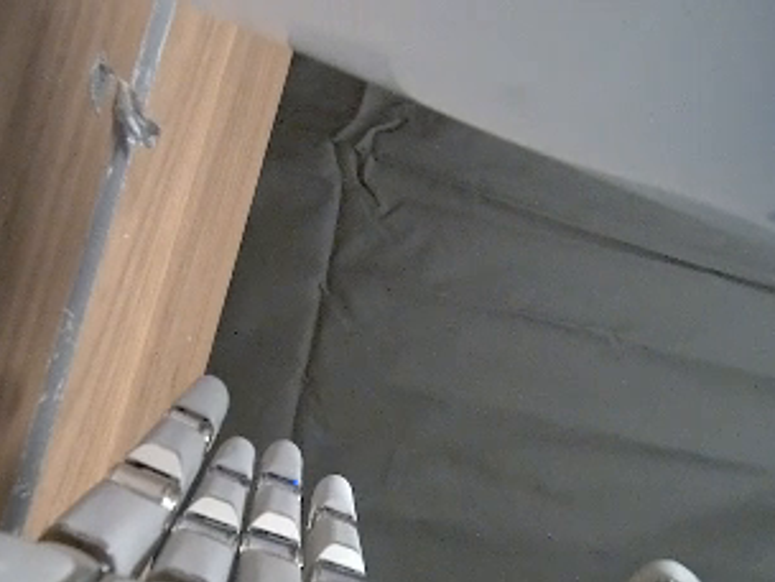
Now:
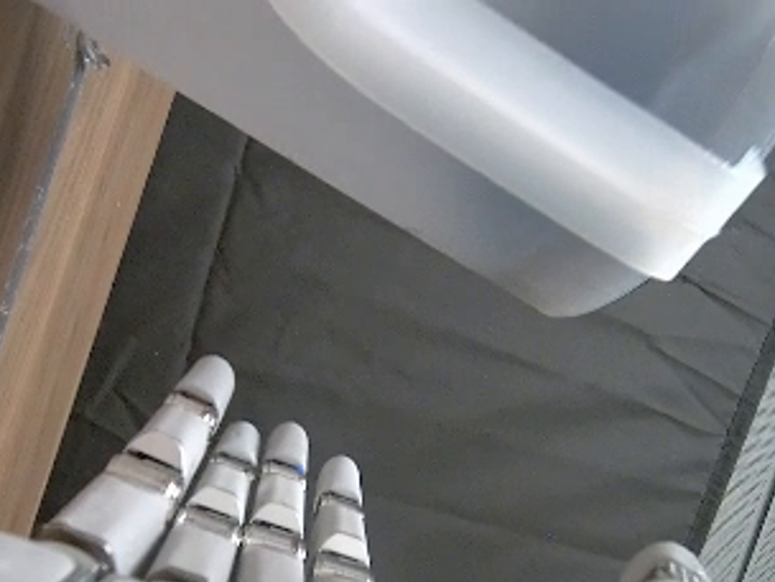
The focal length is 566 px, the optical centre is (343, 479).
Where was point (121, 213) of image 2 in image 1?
[192, 349]
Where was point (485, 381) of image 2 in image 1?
[653, 488]
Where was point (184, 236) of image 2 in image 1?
[266, 366]
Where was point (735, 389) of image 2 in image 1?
out of view
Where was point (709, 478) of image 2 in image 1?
out of view
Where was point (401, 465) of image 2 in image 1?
out of view
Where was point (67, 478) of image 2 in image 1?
out of view
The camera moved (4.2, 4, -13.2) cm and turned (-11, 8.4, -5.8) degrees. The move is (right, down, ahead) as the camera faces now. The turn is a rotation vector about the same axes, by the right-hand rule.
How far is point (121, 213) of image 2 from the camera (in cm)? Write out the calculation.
In image 1: (192, 349)
Lens distortion: small, but non-square pixels can throw off triangulation
Estimated depth ≈ 52.0 cm
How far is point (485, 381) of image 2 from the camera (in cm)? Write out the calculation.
In image 1: (653, 488)
Lens distortion: small
With the camera's turn undone = (653, 488) rotated by (11, -8.4, 5.8) degrees = (558, 407)
Parallax in x = 558 − 485 = 73 px
Pixels from centre = 558 − 343 = 215 px
Depth = (focal length × move right − pixels from centre × move ahead) ÷ parallax = (566 × 4.2 − 215 × (-13.2)) ÷ 73 = (2377.2 − (-2838)) ÷ 73 = 5215.2 ÷ 73 = 71.4 cm
